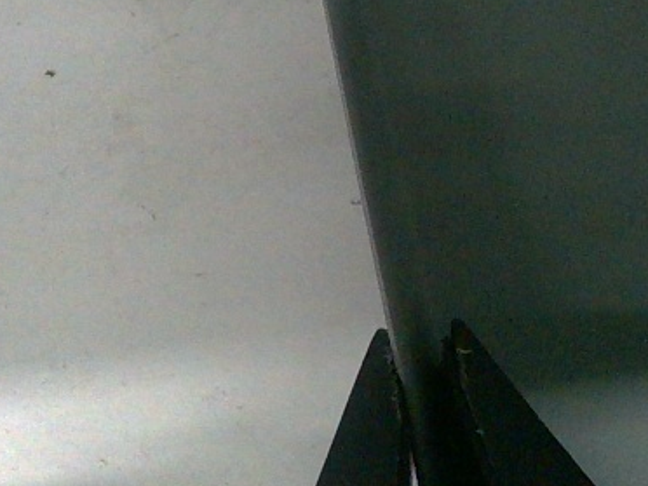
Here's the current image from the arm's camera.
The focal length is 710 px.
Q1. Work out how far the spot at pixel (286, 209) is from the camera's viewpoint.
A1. About 0.196 meters from the camera.

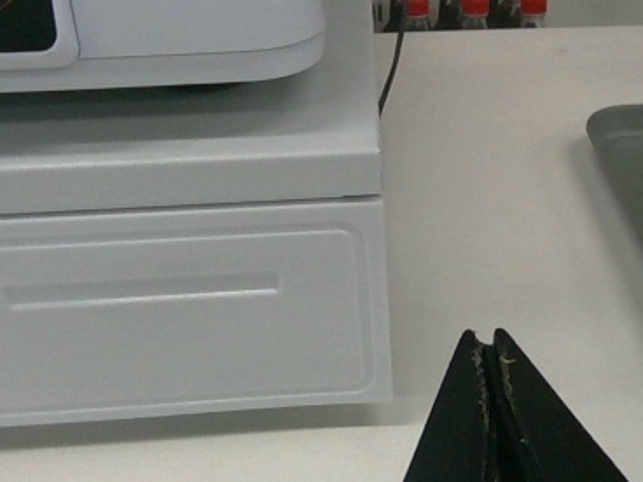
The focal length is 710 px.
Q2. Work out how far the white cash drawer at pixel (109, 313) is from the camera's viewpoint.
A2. About 0.222 meters from the camera.

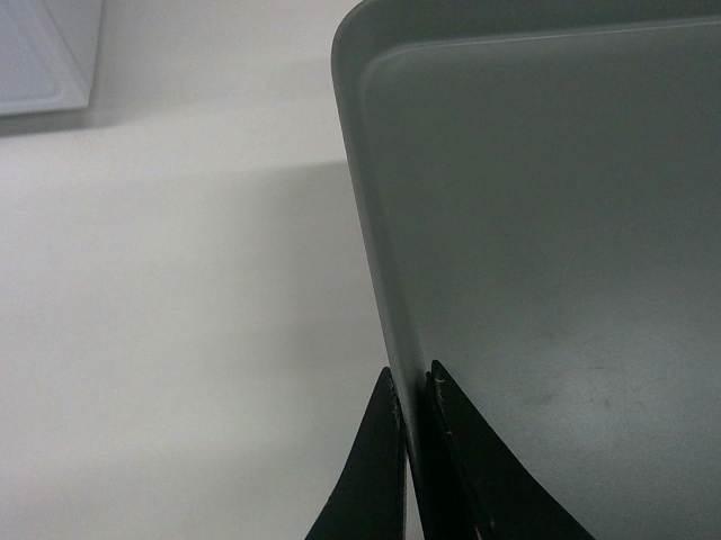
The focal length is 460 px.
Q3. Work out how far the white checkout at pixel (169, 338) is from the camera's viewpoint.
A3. About 0.170 meters from the camera.

